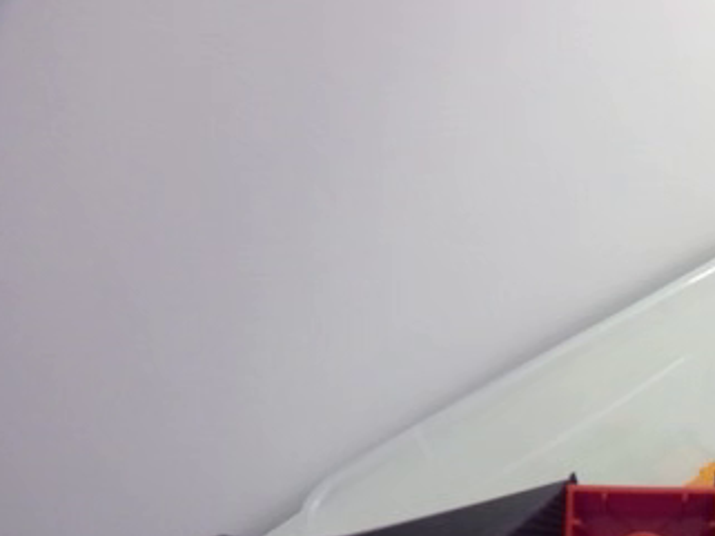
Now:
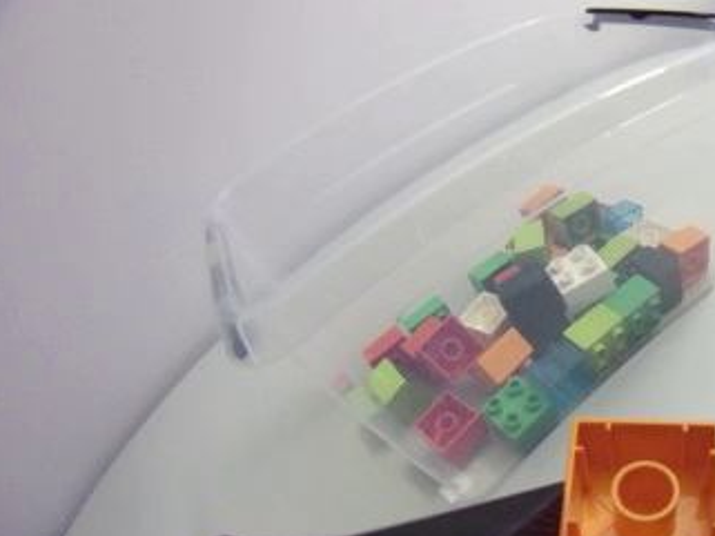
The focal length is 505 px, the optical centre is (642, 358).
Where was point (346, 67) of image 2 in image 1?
[456, 230]
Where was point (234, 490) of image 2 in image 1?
out of view
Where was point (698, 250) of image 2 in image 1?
out of view
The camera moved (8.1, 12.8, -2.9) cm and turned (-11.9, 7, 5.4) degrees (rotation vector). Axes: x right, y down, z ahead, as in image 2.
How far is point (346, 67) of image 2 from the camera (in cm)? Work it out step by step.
In image 1: (456, 230)
Lens distortion: too large to triangulate
Depth ≈ 40.9 cm
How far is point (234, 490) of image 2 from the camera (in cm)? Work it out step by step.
In image 1: out of view, so can't triangulate
Depth ≈ 28.3 cm
